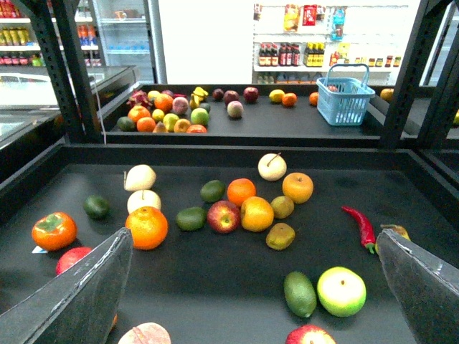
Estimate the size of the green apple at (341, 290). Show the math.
True size: about 8.6 cm
Edges: (324, 308), (357, 275)
Apparent size = sqrt((357 - 324)^2 + (308 - 275)^2) = 47 px
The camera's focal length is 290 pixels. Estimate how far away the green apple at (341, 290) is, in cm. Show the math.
Distance = focal length * true size / apparent size = 290 * 8.6 / 47 = 53.1 cm
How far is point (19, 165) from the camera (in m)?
0.88
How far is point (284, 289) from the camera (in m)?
0.55
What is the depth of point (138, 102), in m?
1.48
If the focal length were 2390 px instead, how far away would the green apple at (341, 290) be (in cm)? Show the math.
Distance = focal length * true size / apparent size = 2390 * 8.6 / 47 = 437.3 cm
